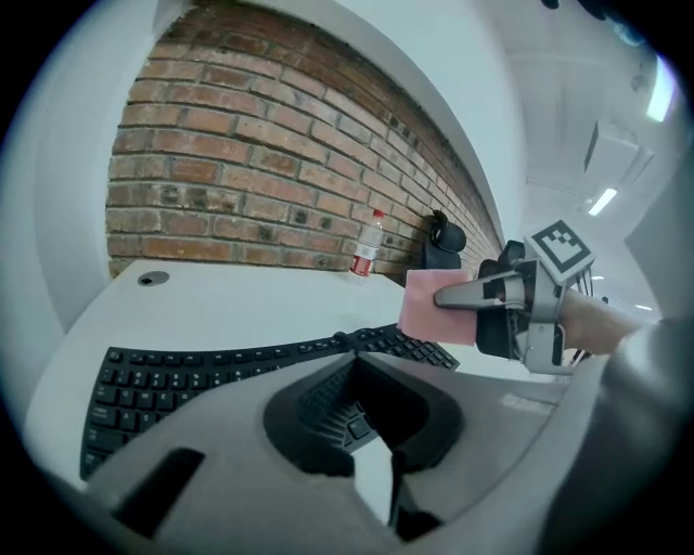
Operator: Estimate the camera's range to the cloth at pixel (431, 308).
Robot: 0.20 metres.
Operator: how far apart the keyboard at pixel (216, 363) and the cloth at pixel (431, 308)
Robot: 0.25 metres.
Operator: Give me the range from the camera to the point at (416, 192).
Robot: 0.62 metres.
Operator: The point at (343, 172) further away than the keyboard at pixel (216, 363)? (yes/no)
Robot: Yes.
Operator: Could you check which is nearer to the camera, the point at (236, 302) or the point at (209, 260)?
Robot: The point at (236, 302).
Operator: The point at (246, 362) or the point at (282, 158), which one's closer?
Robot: The point at (246, 362).
